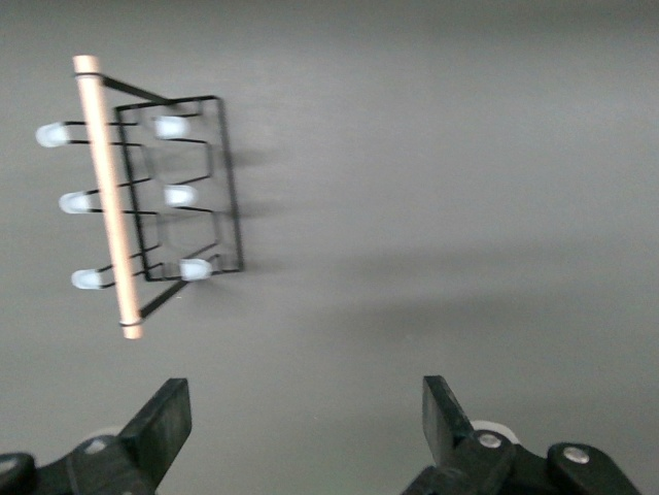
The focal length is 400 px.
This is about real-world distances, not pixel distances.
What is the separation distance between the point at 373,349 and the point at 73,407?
17.81 inches

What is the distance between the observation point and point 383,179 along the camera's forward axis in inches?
20.53

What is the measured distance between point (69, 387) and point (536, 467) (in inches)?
26.16

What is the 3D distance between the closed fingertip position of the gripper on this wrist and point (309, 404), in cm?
45.5

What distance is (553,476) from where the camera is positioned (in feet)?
0.31

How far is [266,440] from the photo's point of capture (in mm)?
601

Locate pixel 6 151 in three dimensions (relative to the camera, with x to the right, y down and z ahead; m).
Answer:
(-0.420, -0.130, 0.511)

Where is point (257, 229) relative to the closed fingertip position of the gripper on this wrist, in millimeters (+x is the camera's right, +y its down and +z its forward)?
(-90, -92, 370)

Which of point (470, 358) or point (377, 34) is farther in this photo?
point (470, 358)

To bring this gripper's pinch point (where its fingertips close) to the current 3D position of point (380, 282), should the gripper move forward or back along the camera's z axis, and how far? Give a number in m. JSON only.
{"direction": "forward", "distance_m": 0.387}

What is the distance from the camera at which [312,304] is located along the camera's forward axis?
0.56 metres

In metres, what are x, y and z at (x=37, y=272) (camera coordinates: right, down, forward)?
(-0.406, 0.029, 0.544)

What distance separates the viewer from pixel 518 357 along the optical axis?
575mm

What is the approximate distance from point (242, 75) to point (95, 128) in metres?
0.21

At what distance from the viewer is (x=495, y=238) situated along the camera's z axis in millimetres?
539

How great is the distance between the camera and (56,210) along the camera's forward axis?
527mm

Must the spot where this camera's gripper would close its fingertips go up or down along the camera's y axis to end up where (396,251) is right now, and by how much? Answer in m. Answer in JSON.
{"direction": "up", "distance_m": 0.063}

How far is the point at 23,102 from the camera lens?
1.635 ft

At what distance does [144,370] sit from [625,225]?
0.70m

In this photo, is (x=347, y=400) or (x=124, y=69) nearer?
(x=124, y=69)

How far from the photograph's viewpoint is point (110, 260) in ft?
1.78

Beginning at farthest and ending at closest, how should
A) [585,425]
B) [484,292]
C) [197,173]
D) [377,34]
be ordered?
[585,425] → [484,292] → [197,173] → [377,34]

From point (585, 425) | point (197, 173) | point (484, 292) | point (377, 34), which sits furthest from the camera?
point (585, 425)

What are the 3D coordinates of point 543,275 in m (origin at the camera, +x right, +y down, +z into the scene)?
(0.292, 0.033, 0.551)

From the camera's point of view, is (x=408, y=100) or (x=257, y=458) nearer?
(x=408, y=100)

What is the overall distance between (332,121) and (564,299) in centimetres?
40.6

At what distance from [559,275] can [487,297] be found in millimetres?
104
